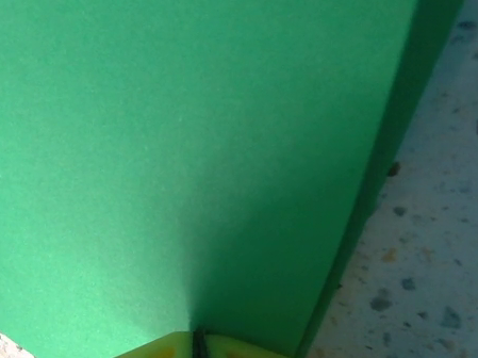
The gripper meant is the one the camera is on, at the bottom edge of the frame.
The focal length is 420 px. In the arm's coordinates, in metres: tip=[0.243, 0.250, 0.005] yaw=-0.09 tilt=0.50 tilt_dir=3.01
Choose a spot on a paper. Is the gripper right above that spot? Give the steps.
Paper: at (172, 131)
Going straight down, the gripper lands at: (202, 351)
Offset right in the image: about -0.006 m
Offset up in the image: about 0.051 m
Image right, in the arm's axes = (cos(yaw), sin(yaw)) = (cos(-0.09), sin(-0.09)) = (0.996, -0.090)
Image up, in the arm's axes = (-sin(yaw), cos(yaw)) = (0.090, 0.996)
Move = offset right * image right + offset up * image up = -0.006 * (0.996, -0.090) + 0.051 * (0.090, 0.996) = (-0.001, 0.051) m
New position = tip + move = (0.243, 0.250) + (-0.001, 0.051) = (0.242, 0.301) m
Length of the move = sqrt((-0.001)^2 + 0.051^2) = 0.051 m
Lined up (within 0.02 m)? 0.051 >= 0.02, so no
